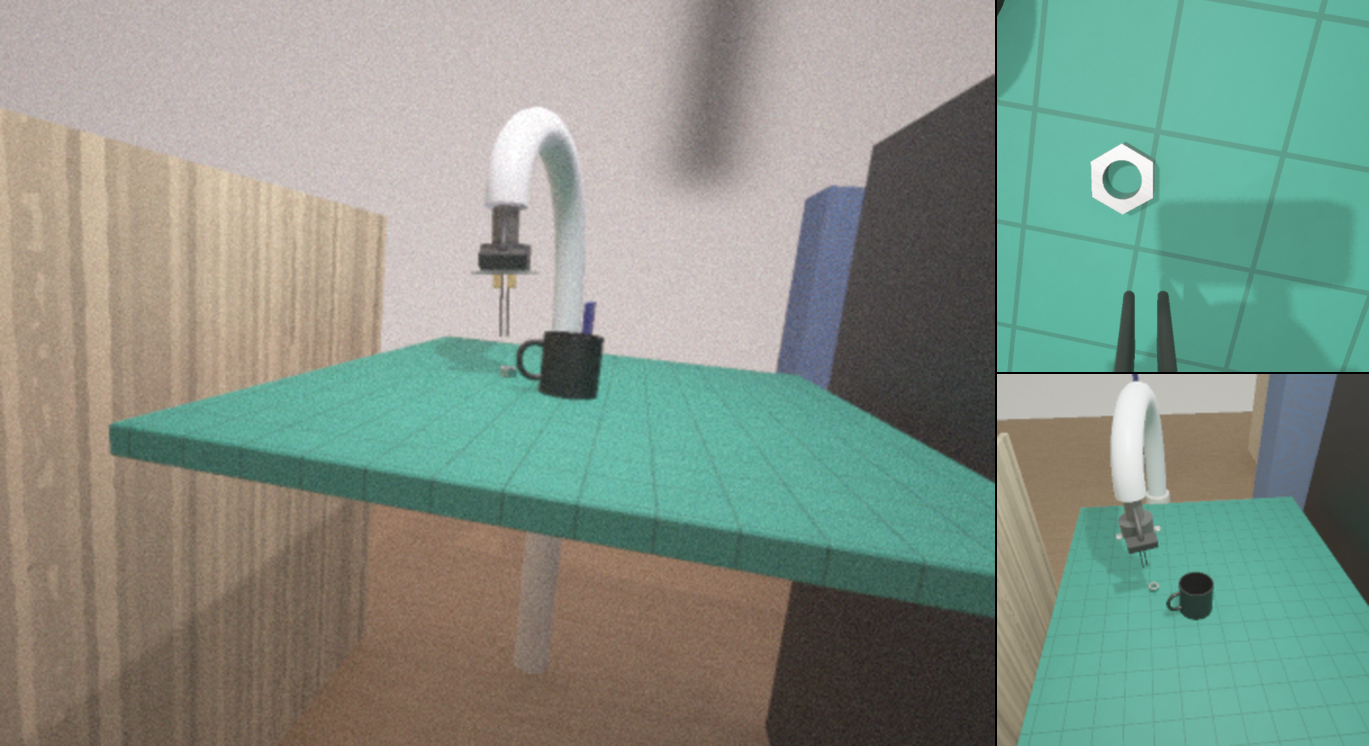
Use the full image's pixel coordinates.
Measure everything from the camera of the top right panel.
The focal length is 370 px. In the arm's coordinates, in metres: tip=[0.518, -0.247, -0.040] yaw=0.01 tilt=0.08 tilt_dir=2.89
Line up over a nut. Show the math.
Nut: pixel (1111, 193)
Spot straight below the gripper: (1155, 255)
Offset right in the image ≈ -0.019 m
Offset up in the image ≈ 0.032 m
Image right, in the arm's axes = (cos(yaw), sin(yaw)) = (cos(0.01), sin(0.01)) = (1.000, 0.010)
Image up, in the arm's axes = (-sin(yaw), cos(yaw)) = (-0.010, 1.000)
Move = offset right × image right + offset up × image up = -0.019 × (1.000, 0.010) + 0.032 × (-0.010, 1.000) = (-0.019, 0.032) m
Goal = tip + move = (0.518, -0.247) + (-0.019, 0.032) = (0.499, -0.215) m
Distance to move = √((-0.019)² + 0.032²) = 0.037 m
Lined up to begin with (within 0.02 m)? 0.037 ≥ 0.02, so no
